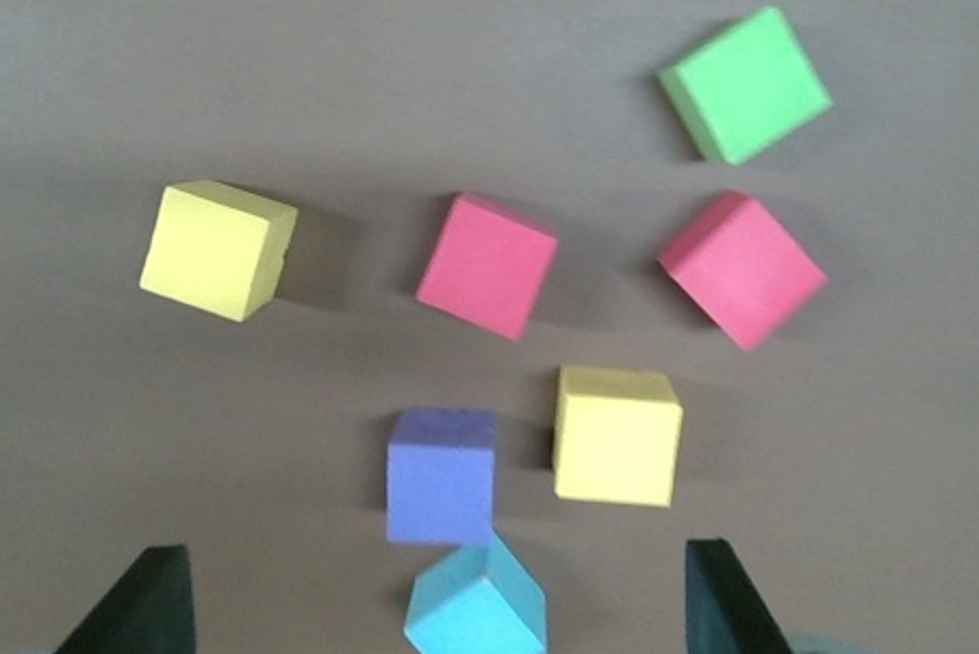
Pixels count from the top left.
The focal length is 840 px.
[INFO] sensor-to-light blue block at pixel (474, 620) distance: 48.1 centimeters.
[INFO] alignment offset from the gripper axis to the light blue block at pixel (474, 620): 0.1 centimeters to the right, then 19.1 centimeters down.
